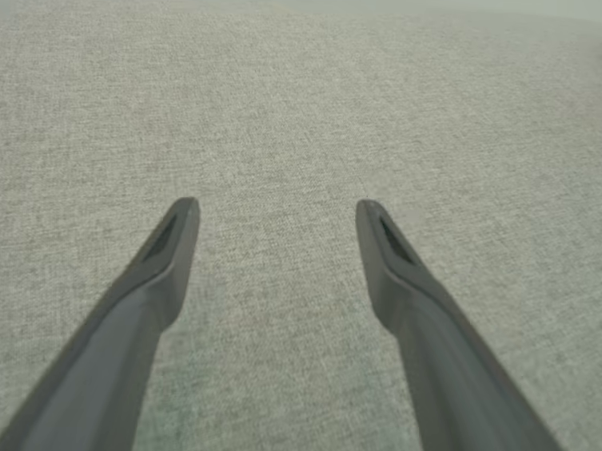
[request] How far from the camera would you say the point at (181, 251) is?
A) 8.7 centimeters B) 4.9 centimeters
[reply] A
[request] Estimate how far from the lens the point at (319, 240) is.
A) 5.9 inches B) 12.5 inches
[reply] A
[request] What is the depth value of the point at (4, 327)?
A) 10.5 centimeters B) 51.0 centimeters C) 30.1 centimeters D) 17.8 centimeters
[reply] A
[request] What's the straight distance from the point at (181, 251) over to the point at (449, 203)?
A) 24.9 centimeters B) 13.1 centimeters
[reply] B
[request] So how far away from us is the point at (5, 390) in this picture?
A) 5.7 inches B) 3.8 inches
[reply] B
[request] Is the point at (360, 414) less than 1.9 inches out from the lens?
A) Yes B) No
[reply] B
